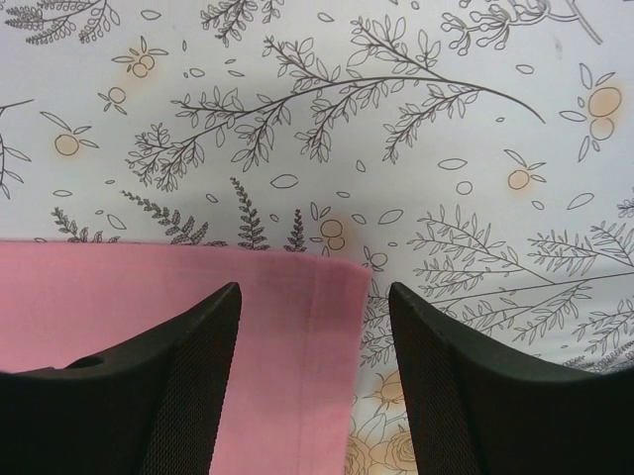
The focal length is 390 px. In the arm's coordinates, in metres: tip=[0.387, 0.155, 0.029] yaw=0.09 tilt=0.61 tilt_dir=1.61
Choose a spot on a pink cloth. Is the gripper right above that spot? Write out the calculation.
Pink cloth: at (75, 299)
Going straight down, the gripper lands at: (313, 276)
Offset right in the picture ≈ -0.100 m
Offset up in the picture ≈ -0.009 m
Picture right, in the arm's axes = (cos(yaw), sin(yaw)) = (cos(0.09), sin(0.09)) = (0.996, 0.090)
Picture up, in the arm's axes = (-sin(yaw), cos(yaw)) = (-0.090, 0.996)
Move = offset right × picture right + offset up × picture up = -0.100 × (0.996, 0.090) + (-0.009) × (-0.090, 0.996) = (-0.099, -0.018) m
New position = tip + move = (0.387, 0.155) + (-0.099, -0.018) = (0.288, 0.137) m
Length of the move = √((-0.099)² + (-0.018)²) = 0.101 m
Lined up (within 0.02 m)? 0.101 ≥ 0.02, so no
